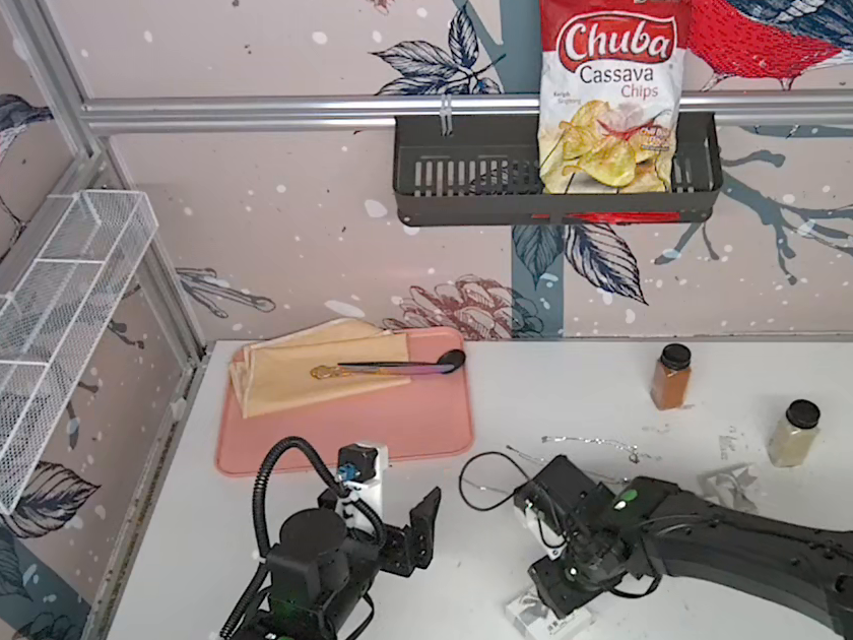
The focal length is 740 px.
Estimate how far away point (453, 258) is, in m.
1.143
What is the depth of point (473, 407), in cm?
114.1
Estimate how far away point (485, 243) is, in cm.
113.2
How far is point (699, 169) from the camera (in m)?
0.950
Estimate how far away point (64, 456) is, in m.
0.953
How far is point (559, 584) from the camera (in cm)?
79.7
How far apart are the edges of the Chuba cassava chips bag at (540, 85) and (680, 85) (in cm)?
16.4
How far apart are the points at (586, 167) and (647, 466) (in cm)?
43.8
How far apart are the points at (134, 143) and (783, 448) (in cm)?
98.4
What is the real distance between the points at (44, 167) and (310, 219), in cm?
33.5
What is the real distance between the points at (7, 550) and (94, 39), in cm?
61.3
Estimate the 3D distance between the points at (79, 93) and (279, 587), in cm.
70.3
